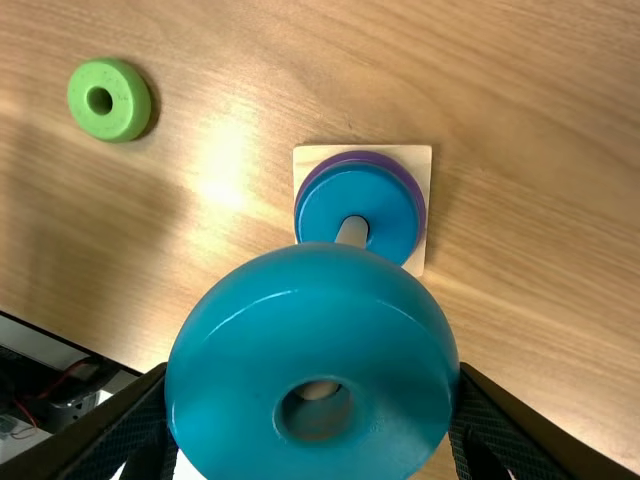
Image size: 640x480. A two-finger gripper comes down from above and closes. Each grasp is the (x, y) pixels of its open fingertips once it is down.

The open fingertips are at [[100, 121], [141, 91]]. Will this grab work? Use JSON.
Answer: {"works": false, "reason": "too_narrow"}

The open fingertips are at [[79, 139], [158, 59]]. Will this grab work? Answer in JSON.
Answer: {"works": true}

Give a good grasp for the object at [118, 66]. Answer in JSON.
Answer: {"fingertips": [[112, 42], [123, 156]]}

